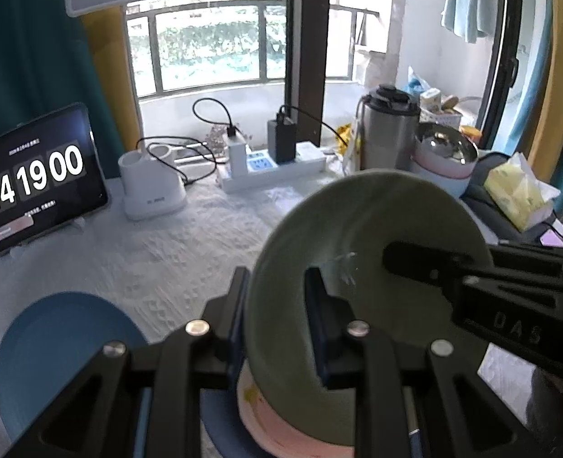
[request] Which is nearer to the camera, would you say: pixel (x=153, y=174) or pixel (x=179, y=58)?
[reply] pixel (x=153, y=174)
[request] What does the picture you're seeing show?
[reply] A black gripper holds a grey-green plate or shallow bowl above a light-coloured table with other dishes on it, in front of a window.
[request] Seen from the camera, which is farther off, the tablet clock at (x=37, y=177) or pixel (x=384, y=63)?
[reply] pixel (x=384, y=63)
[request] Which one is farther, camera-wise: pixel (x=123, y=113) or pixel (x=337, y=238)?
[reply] pixel (x=123, y=113)
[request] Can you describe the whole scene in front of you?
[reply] My black gripper is holding a grey-green round dish up on its edge over a pale tabletop, with blue and pink dishes below and a blue one to the left. Further back are a screen showing large white digits, a white power strip with chargers and cables, a metal container with a black lid and a yellow packet of tissues. Behind the table there is a window with greenery outside, and a dark teal curtain hangs on the left.
